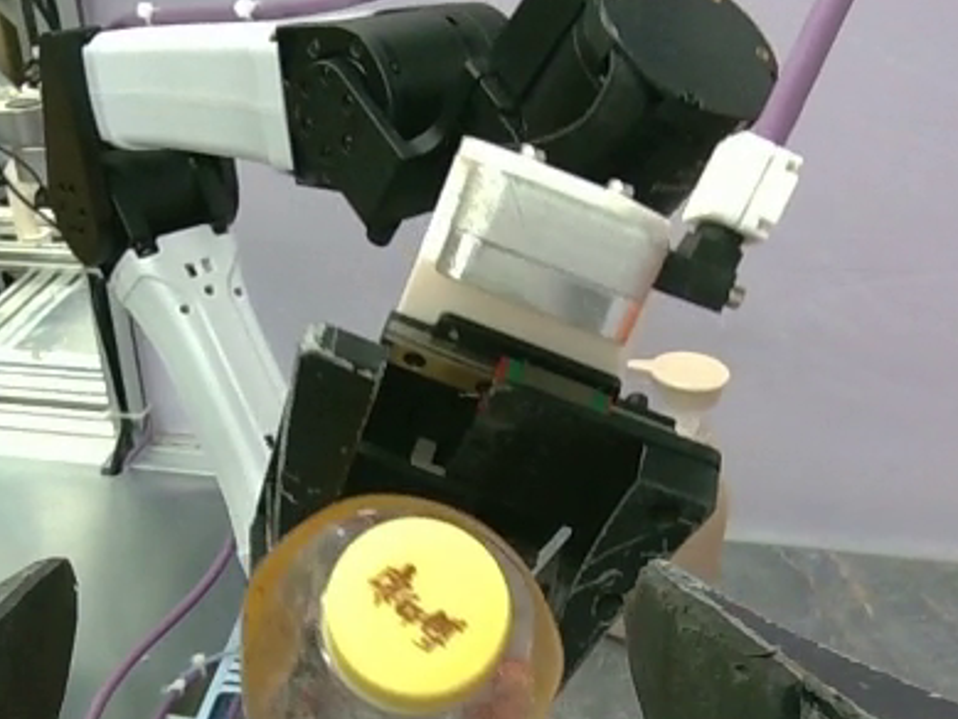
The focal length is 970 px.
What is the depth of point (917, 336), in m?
0.728
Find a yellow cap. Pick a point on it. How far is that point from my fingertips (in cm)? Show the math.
Where the fingertips would meet: at (349, 582), depth ~ 14.9 cm
Yellow cap: at (419, 611), depth ~ 15.2 cm
Ahead = object depth - fingertip depth = 15.2 - 14.9 = 0.3 cm
Right of the fingertips ~ 1.1 cm
Down from the fingertips ~ 0.5 cm
Straight-line distance = sqrt(ahead**2 + right**2 + down**2) = sqrt(0.3**2 + 1.1**2 + 0.5**2) = 1.2 cm
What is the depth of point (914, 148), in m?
0.657
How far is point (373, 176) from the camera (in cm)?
32.1
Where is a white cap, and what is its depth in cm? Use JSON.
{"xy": [688, 380], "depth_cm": 58.2}
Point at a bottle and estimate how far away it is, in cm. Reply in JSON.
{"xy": [402, 656], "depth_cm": 15.0}
